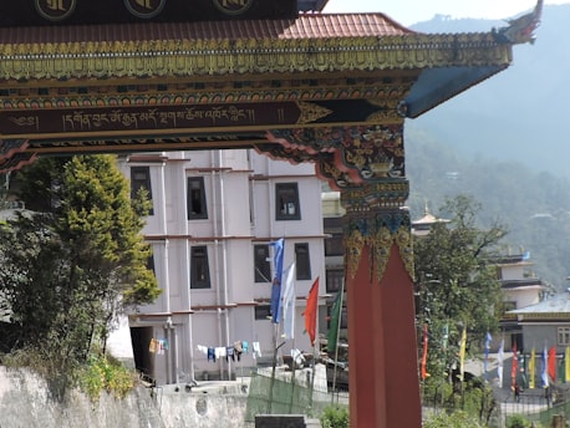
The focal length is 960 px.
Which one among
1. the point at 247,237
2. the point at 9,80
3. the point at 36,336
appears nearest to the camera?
the point at 9,80

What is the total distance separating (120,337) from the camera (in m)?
32.1

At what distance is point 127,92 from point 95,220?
35.6ft

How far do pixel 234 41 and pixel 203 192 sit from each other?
3356 cm

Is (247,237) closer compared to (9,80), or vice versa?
(9,80)

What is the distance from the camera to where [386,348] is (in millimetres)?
11363

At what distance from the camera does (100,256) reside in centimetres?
2141

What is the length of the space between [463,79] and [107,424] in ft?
41.1

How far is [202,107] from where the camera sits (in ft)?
37.4

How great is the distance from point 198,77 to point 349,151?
6.61ft

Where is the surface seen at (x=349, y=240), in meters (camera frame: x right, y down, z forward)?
(0.74, 0.32, 11.79)

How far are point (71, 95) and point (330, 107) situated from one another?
9.94 ft

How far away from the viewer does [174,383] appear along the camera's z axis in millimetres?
40095

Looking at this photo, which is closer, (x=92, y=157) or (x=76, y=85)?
(x=76, y=85)

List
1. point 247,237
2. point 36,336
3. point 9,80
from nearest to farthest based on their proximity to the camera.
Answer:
point 9,80 < point 36,336 < point 247,237

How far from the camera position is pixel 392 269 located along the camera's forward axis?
1155 cm

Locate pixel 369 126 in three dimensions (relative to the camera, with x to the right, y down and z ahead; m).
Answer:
(0.95, -1.03, 11.61)

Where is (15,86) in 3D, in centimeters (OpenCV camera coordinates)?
(-304, -145, 1064)

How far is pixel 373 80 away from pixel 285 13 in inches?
57.6

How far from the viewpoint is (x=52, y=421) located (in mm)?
18601

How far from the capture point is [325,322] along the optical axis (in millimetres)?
53300

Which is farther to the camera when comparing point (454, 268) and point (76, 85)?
point (454, 268)

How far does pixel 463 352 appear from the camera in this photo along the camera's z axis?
40258 millimetres
